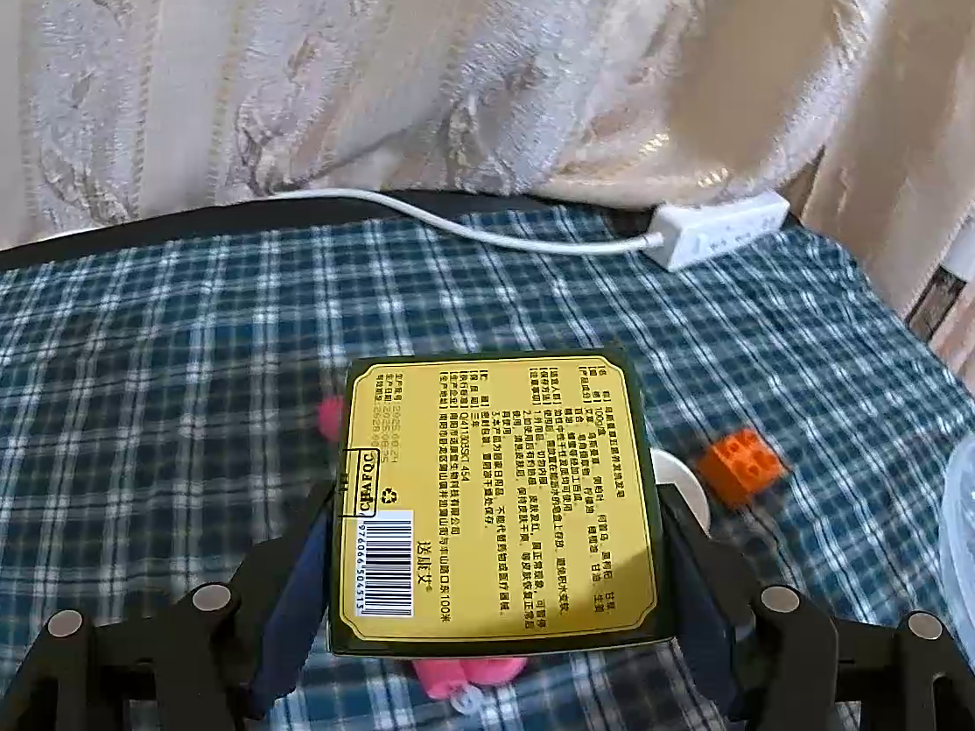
Is the gripper opening of 4.3 cm too narrow to fit around the yellow label? Answer: yes
The yellow label stays where it is. Does the white power strip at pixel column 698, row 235 need to be moved left or right to reach it? Answer: left
For a robot that picked up the yellow label, which way would it carry it to reach the orange block at pixel column 737, row 467, left or right in the frame? Answer: right
